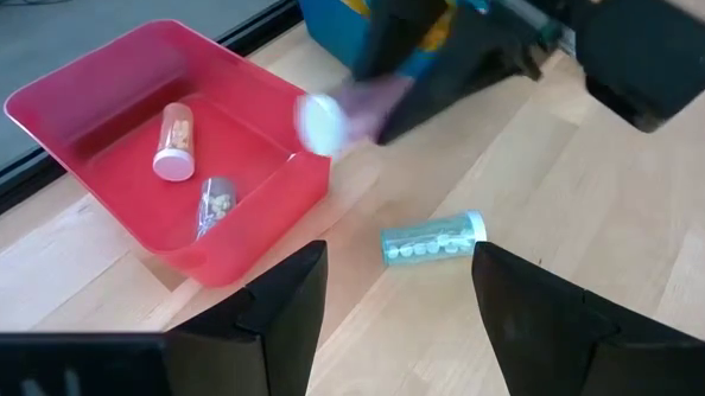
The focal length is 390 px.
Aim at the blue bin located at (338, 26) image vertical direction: Up.
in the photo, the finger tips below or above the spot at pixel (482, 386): Above.
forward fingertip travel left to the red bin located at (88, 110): 18.5 cm.
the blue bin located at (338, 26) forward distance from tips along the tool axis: 26.7 cm.
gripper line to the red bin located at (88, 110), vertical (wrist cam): Up: 2.1 cm.
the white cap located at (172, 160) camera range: 27.3 cm.
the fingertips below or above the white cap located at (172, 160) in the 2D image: Below.
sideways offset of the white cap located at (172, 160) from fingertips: Left: 14.7 cm.
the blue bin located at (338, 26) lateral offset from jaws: Left: 3.3 cm.
